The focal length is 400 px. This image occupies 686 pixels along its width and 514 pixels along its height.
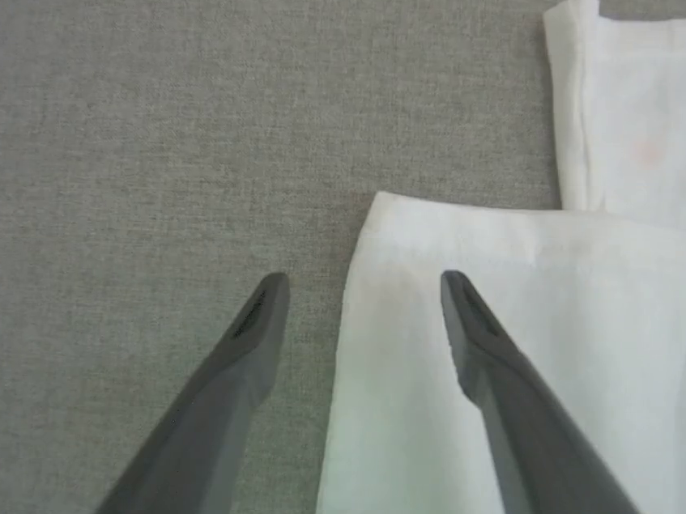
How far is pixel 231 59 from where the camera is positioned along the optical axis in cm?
15.4

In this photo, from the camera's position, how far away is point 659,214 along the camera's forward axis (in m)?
0.132

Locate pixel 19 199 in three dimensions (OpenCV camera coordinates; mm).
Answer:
(-128, -23, 155)

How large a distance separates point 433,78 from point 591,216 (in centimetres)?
7.4

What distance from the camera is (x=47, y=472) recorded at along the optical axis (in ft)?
0.457

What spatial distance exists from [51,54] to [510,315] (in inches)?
8.21

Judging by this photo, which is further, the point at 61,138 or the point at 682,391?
the point at 61,138

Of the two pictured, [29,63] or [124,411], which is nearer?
[124,411]

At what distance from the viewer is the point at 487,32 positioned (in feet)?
0.484

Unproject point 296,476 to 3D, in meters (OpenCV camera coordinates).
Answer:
(-0.016, 0.073, 0.132)

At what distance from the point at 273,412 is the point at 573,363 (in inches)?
3.95

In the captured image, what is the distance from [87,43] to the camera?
0.533 feet

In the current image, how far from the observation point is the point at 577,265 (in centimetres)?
13.0

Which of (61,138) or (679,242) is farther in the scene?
(61,138)

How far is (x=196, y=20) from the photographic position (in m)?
0.159

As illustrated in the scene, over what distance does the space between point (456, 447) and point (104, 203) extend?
152 millimetres

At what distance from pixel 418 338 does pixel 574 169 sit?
80 mm

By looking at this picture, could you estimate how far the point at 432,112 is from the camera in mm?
144

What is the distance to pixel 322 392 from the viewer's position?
13.5 centimetres

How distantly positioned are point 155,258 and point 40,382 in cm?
6.2

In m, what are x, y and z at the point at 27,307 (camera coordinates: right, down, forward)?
(-0.119, 0.019, 0.148)
